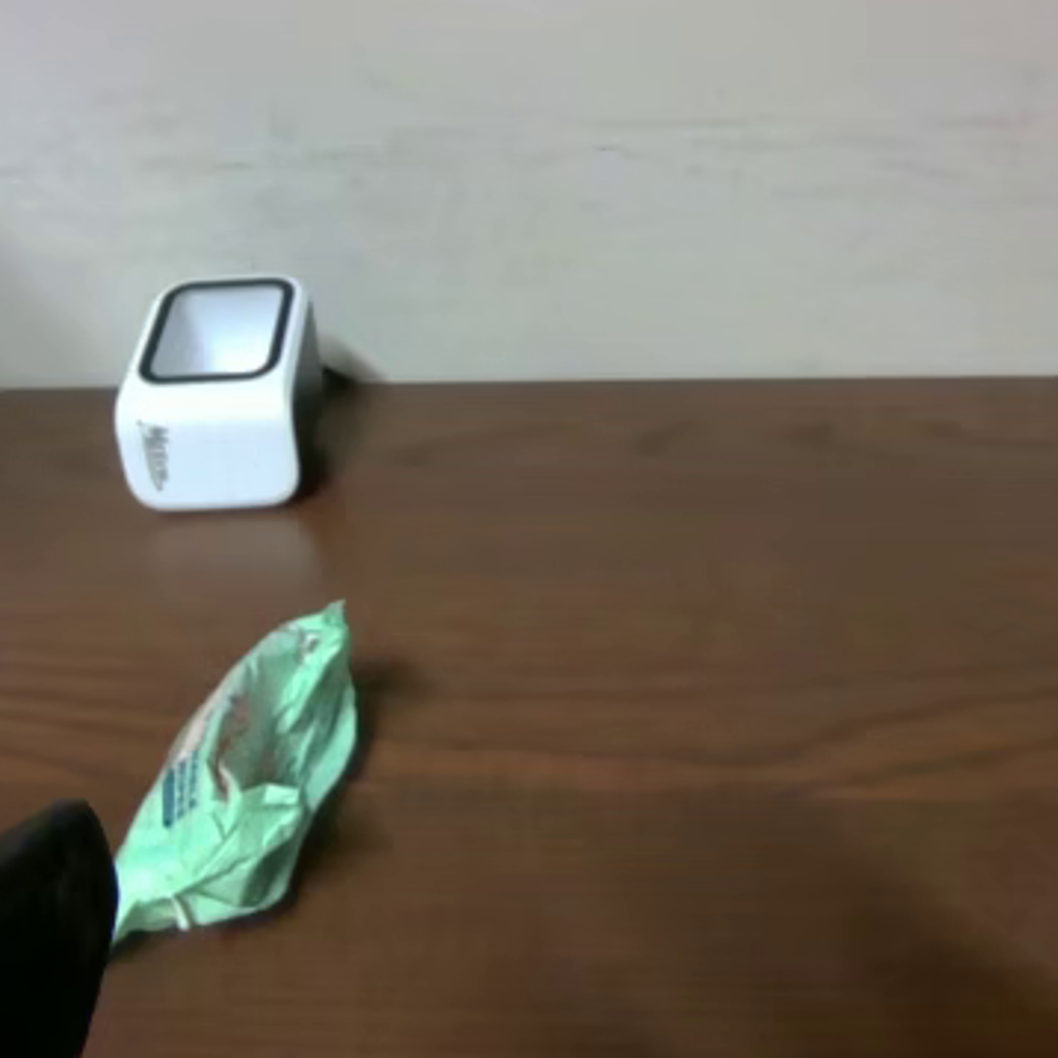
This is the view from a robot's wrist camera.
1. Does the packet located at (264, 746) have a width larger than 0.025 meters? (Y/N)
Y.
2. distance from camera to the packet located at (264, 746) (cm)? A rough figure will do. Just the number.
29
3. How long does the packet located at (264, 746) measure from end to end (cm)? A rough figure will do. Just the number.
11
